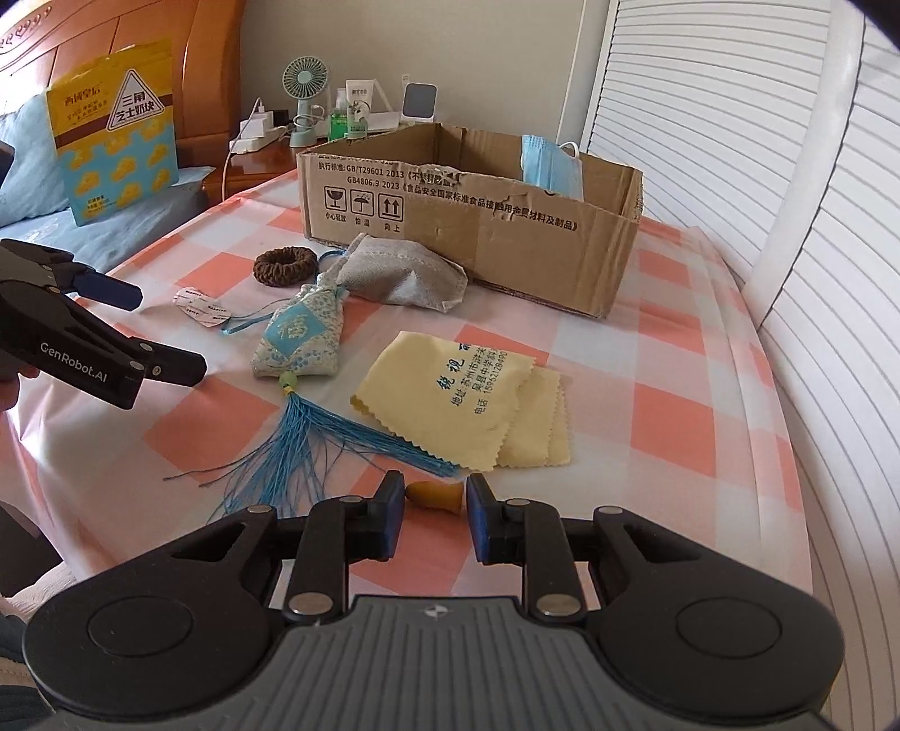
Query: Report the longest visible dimension of the gray pouch seen at <382, 270>.
[A] 7.7 inches [B] 3.6 inches [C] 1.6 inches
Result: B
Query: how far is it the small orange cone-shaped foam earplug seen at <429, 493> to the brown cardboard box seen at <448, 189>
[A] 7.6 inches [B] 4.2 inches
Result: A
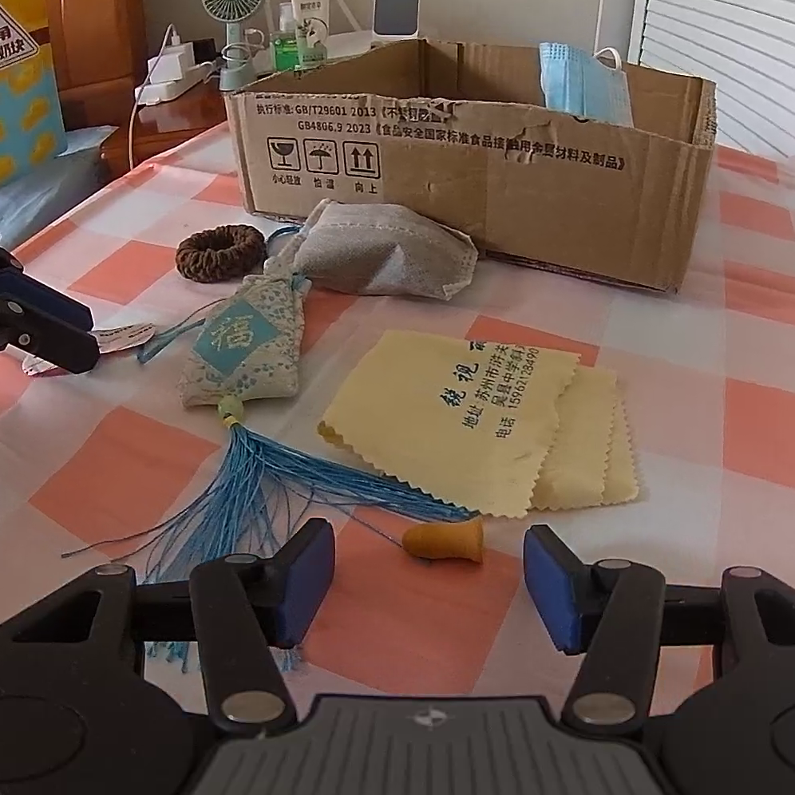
Query: how far is it the brown cardboard box seen at <452, 132> to the gray pouch seen at <354, 247>
[A] 1.5 inches [B] 0.8 inches [C] 2.8 inches
Result: C
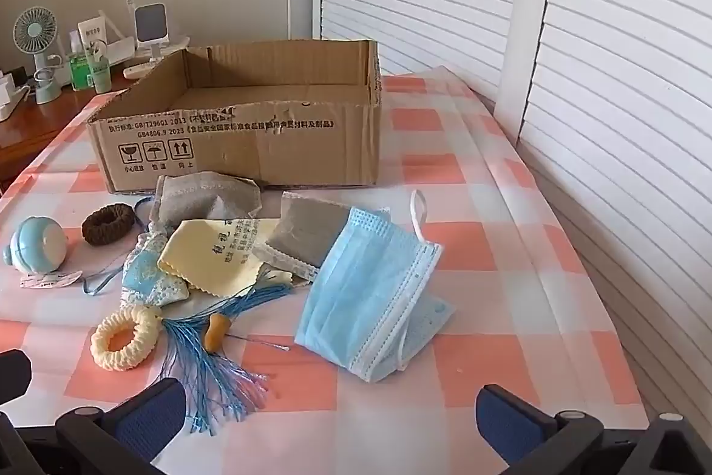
Query: how far is it the fan seen at <36, 27> to the cardboard box seen at <288, 112>
[A] 30.2 inches [B] 127.3 inches [C] 62.1 inches
Result: A
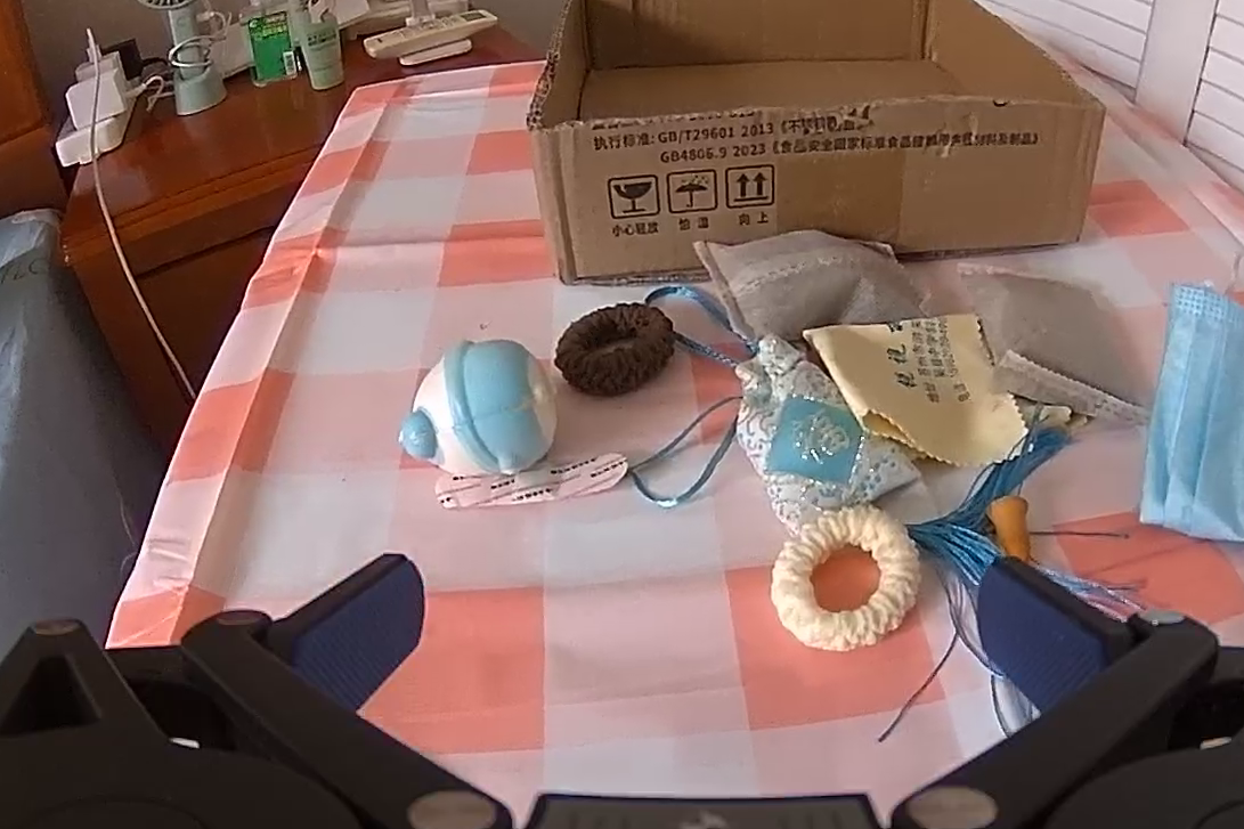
Query: how far is it the cardboard box seen at <803, 149> to the yellow cloth seen at <917, 385>
[A] 4.2 inches [B] 13.3 inches [C] 7.5 inches
Result: A
